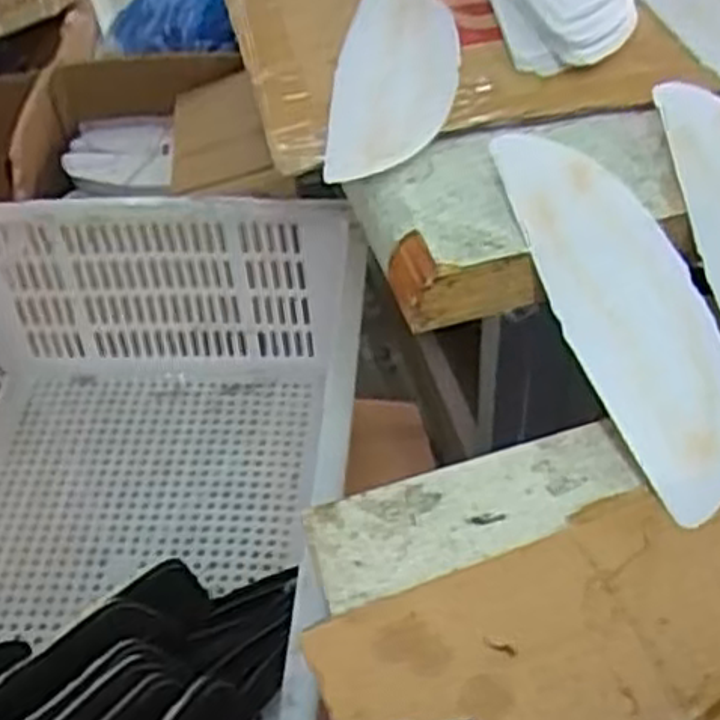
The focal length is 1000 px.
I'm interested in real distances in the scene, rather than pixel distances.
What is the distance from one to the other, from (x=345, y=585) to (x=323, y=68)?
315 millimetres

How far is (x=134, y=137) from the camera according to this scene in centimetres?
141.3

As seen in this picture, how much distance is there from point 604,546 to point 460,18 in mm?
376

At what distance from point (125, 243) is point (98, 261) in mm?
37

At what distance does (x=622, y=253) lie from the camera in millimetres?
503

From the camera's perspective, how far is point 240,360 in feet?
3.196

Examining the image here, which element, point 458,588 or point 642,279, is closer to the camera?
point 458,588

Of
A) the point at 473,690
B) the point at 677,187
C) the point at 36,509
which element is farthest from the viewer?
the point at 36,509

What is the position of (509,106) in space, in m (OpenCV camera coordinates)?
(0.086, -0.145, 0.574)

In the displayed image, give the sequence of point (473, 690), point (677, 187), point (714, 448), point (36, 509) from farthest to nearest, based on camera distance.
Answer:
point (36, 509)
point (677, 187)
point (714, 448)
point (473, 690)

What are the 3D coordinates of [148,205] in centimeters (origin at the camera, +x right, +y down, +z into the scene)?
(-18.7, -13.6, 90.7)

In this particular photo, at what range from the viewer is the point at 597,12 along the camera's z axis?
577 millimetres

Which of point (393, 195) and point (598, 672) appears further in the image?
point (393, 195)

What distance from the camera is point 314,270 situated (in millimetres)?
909

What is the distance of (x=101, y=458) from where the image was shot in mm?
930

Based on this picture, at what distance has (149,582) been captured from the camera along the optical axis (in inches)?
23.62

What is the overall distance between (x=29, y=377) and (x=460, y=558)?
67.9 cm

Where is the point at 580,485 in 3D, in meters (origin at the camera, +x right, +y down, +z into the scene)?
(0.105, 0.060, 0.469)

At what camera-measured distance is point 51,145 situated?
142.5 cm

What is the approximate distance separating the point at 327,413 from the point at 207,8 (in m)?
1.175

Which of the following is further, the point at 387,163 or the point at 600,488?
the point at 387,163

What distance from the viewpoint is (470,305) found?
0.512 meters

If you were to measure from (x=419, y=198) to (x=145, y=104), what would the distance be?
100.2 centimetres
